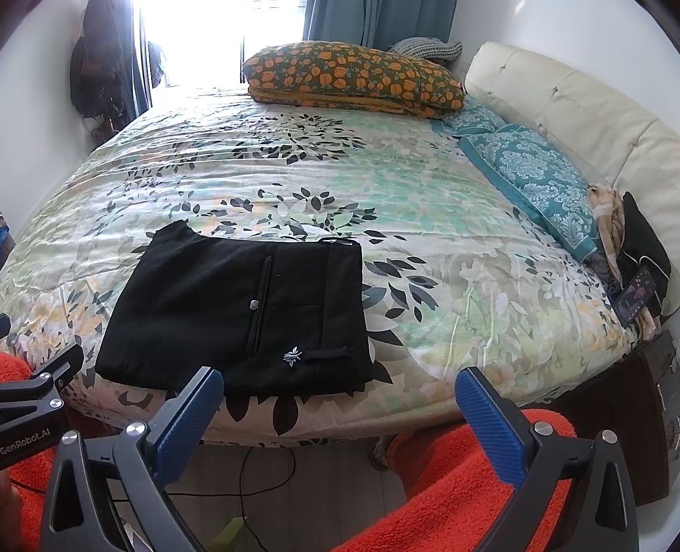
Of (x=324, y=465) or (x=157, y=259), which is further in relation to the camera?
(x=324, y=465)

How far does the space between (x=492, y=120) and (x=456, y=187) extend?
2.128ft

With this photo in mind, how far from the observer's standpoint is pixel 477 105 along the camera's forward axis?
1.040 m

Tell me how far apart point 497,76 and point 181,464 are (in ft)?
5.547

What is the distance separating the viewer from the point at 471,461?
0.602ft

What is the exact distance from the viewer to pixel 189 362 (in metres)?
0.241

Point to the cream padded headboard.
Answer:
[603,129]

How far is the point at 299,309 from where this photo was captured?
0.948 ft

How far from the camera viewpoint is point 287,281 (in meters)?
0.306

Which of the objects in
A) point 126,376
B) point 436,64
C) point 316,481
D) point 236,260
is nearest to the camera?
point 126,376

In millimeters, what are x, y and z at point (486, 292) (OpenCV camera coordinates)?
(241, 25, 411)

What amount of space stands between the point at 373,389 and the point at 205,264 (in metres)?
0.255

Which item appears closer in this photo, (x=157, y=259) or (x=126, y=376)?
(x=126, y=376)

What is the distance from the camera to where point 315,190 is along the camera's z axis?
56.7 cm

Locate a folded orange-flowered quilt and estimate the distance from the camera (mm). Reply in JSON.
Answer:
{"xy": [356, 77], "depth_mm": 912}

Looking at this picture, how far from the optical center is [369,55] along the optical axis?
0.890 meters

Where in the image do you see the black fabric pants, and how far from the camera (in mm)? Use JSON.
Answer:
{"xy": [243, 313], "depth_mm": 282}

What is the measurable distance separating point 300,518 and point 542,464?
27.66 inches

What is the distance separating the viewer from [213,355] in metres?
0.249

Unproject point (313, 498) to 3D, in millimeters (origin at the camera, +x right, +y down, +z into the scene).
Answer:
(-64, 545, 518)
